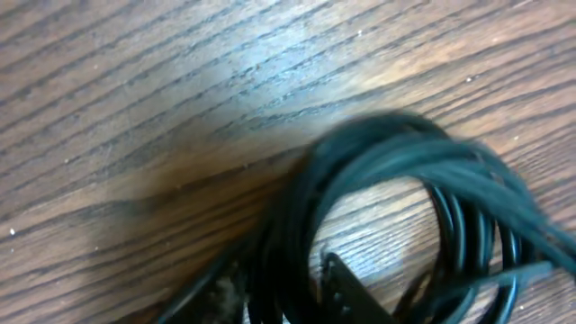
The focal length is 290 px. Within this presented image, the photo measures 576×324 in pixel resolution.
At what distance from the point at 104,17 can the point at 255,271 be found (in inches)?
3.90

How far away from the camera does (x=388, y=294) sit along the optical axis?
0.380 feet

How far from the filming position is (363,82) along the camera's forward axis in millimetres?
107

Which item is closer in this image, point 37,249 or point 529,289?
point 37,249

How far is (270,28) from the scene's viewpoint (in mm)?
102

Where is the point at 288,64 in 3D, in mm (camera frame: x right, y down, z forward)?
(0, -35, 104)

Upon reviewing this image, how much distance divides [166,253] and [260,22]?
8.8cm

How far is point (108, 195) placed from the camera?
0.327ft

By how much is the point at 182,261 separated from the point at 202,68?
2.69 inches

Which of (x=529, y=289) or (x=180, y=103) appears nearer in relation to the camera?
(x=180, y=103)

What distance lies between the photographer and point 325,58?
0.344ft

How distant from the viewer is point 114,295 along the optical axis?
103 mm

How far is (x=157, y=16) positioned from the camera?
0.097m

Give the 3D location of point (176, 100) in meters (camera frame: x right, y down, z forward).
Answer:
(-0.038, -0.021, 0.100)

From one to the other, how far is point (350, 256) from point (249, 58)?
8.2cm

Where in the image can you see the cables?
(406, 148)

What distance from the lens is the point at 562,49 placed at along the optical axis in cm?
11.6
